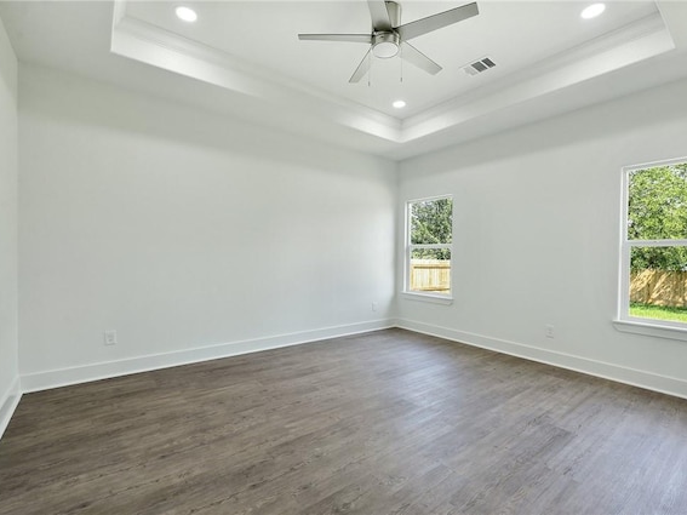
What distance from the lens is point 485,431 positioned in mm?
2325

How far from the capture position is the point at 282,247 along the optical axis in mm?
4380

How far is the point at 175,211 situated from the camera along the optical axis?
3558 mm

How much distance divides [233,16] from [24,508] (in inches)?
131

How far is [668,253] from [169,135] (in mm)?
4976

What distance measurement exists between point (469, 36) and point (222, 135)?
270cm

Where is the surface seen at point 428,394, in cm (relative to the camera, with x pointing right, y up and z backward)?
(73, -119, -293)

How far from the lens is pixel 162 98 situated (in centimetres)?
348

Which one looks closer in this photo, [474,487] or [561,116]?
[474,487]

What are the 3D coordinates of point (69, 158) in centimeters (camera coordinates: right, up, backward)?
(-247, 90, -302)

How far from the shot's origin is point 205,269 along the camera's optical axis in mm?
3763

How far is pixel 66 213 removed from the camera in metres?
3.00

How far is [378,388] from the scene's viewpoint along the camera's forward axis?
10.0ft

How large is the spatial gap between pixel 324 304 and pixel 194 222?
2042mm

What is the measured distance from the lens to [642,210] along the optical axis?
10.7 ft

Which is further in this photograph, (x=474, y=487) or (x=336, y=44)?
(x=336, y=44)

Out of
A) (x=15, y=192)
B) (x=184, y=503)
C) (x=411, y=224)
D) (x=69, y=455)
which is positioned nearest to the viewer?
(x=184, y=503)

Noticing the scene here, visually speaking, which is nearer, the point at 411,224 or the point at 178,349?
the point at 178,349

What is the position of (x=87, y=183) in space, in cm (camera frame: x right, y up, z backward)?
(-237, 68, -310)

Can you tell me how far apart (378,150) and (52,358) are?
14.9 ft

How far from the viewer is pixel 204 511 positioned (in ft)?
5.13

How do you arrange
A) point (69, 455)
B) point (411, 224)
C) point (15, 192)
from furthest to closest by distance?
point (411, 224) > point (15, 192) > point (69, 455)

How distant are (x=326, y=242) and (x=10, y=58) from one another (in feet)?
11.4
